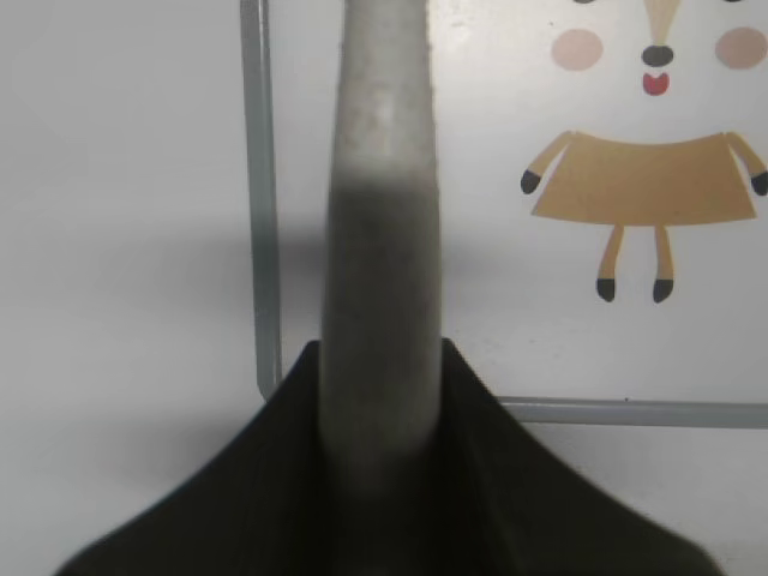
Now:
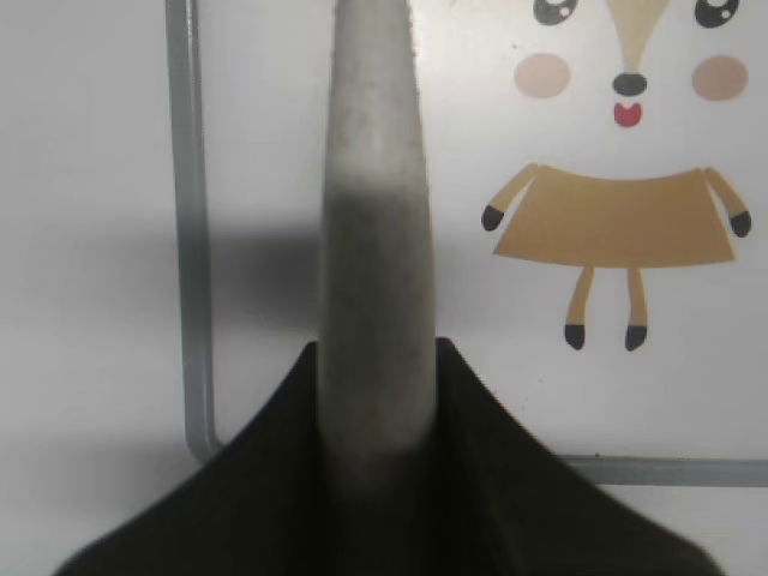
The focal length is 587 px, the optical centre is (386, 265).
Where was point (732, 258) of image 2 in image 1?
[753, 216]
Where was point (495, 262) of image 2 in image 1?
[532, 222]
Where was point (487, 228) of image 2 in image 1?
[526, 191]
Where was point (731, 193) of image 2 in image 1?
[752, 155]
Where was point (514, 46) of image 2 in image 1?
[550, 23]
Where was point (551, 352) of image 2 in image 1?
[583, 304]
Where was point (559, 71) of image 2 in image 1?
[592, 45]
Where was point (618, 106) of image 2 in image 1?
[647, 76]
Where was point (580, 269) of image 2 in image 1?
[611, 227]
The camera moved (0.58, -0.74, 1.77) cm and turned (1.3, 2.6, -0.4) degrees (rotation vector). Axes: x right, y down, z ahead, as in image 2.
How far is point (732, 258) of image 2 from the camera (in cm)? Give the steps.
Same point in image 1: (753, 216)
Lens distortion: small
Corrected for the turn = (753, 216) rotated by (-1.3, -2.6, 0.4) degrees = (717, 233)
Disparity in y = 233 - 258 = -25 px
Pixels from centre = 233 - 265 = -32 px
Depth = (focal length × move down - pixels from centre × move ahead) / disparity = (587 × (-0.74) - (-32) × 1.77) / (-25) = (-434.38 - (-56.64)) / (-25) = -377.74 / (-25) = 15.1 cm
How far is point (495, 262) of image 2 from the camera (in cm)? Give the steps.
Same point in image 1: (532, 222)
Lens distortion: small
Corrected for the turn = (532, 222) rotated by (-1.3, -2.6, 0.4) degrees = (504, 237)
Disparity in y = 237 - 262 = -25 px
Pixels from centre = 237 - 265 = -28 px
Depth = (focal length × move down - pixels from centre × move ahead) / disparity = (587 × (-0.74) - (-28) × 1.77) / (-25) = (-434.38 - (-49.56)) / (-25) = -384.82 / (-25) = 15.4 cm
